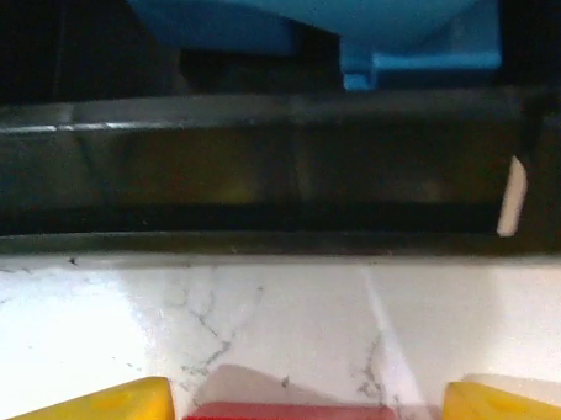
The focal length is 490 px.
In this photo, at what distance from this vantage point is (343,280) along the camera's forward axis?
10.2 cm

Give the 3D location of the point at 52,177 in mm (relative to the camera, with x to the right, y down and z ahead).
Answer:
(-34, -5, 73)

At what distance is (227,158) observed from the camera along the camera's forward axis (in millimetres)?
68

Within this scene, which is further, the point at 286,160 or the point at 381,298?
the point at 381,298

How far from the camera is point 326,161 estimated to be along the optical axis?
66 millimetres

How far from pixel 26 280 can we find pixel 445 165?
9.8 cm

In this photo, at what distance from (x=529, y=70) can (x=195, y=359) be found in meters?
0.083

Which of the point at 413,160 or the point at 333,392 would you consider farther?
the point at 333,392

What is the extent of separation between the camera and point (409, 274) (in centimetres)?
10.0

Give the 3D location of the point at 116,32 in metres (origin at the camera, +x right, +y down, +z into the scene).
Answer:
(-0.038, -0.041, 0.114)

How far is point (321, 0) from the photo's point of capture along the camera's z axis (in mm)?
62

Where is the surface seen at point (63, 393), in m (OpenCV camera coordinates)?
(-0.047, 0.040, 0.107)

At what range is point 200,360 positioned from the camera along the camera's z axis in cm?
10.4

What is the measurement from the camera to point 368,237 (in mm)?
71

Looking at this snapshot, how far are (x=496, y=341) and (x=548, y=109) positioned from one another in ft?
0.181

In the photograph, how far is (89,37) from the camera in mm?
114

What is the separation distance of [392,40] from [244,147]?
0.086ft

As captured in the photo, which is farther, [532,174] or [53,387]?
[53,387]

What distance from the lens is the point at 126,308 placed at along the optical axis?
0.358 feet

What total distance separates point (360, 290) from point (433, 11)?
5.8cm
